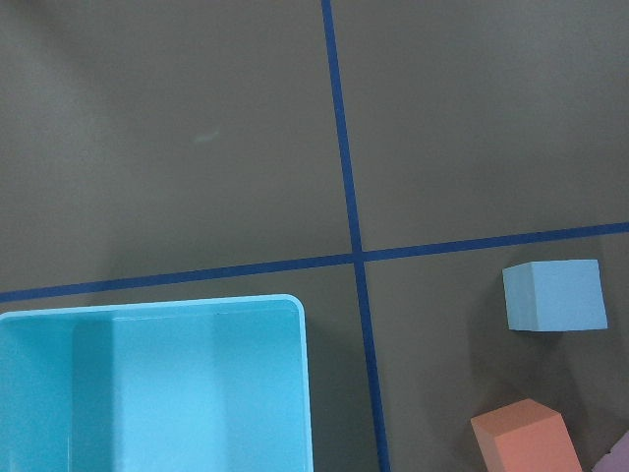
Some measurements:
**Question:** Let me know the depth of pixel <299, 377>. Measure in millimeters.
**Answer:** 440mm.

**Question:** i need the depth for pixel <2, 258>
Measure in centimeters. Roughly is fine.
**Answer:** 46cm.

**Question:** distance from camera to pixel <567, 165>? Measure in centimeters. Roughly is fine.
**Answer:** 47cm.

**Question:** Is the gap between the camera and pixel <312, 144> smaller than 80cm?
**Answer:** Yes.

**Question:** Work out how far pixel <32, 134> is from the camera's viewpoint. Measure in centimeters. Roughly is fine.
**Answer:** 48cm.

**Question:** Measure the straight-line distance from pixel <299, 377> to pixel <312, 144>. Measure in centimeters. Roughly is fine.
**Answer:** 23cm.

